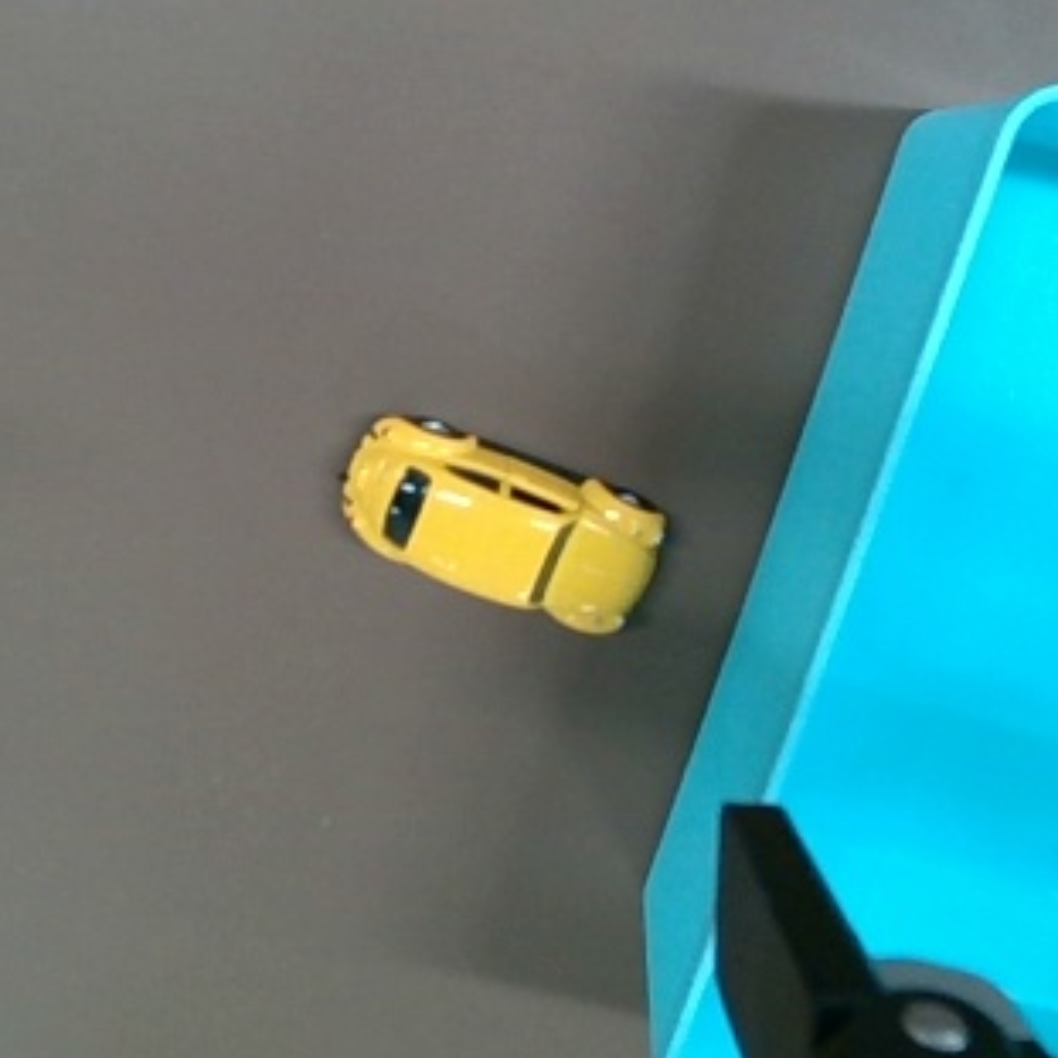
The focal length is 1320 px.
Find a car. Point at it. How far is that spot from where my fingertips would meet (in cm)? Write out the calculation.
Where the fingertips would meet: pixel (343, 831), depth ≈ 16.4 cm
Car: pixel (515, 532), depth ≈ 41.3 cm
Ahead = object depth - fingertip depth = 41.3 - 16.4 = 24.9 cm
Right of the fingertips ≈ 3.8 cm
Down from the fingertips ≈ -0.3 cm
Straight-line distance = sqrt(ahead^2 + right^2 + down^2) = sqrt(24.9^2 + 3.8^2 + (-0.3)^2) = 25.2 cm
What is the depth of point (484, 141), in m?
0.42
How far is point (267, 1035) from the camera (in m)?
0.49
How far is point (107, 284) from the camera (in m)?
0.43
